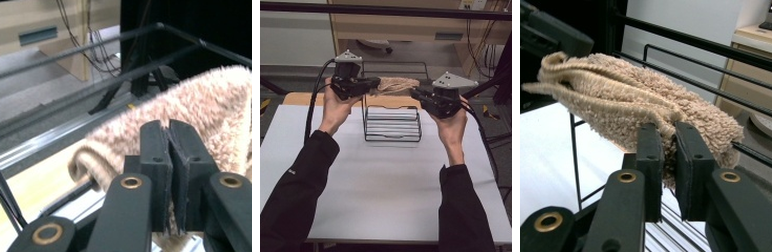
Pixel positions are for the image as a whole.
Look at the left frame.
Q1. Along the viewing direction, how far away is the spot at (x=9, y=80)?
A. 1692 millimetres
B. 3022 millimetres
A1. A. 1692 millimetres

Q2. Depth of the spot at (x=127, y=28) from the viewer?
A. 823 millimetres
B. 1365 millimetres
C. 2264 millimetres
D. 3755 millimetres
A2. B. 1365 millimetres

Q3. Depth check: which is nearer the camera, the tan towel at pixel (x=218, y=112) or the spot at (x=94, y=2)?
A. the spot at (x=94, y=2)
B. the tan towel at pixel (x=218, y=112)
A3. B. the tan towel at pixel (x=218, y=112)

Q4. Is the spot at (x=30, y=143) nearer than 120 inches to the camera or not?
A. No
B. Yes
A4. B. Yes

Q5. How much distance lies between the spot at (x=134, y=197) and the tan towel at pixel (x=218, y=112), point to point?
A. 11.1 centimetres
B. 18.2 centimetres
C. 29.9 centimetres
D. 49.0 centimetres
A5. A. 11.1 centimetres

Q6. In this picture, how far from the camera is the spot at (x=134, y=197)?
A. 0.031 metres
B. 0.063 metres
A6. B. 0.063 metres

